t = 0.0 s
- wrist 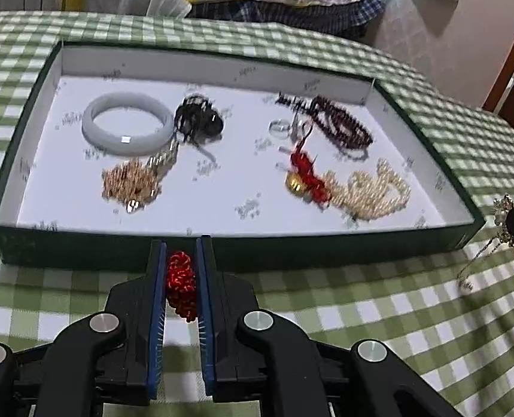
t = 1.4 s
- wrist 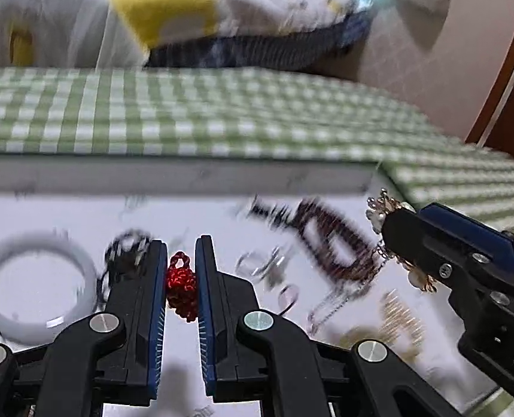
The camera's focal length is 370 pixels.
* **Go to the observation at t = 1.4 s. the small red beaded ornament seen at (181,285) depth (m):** 0.117
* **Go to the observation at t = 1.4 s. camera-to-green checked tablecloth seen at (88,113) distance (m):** 0.300
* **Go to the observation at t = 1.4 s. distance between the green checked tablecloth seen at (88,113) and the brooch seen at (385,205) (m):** 0.267
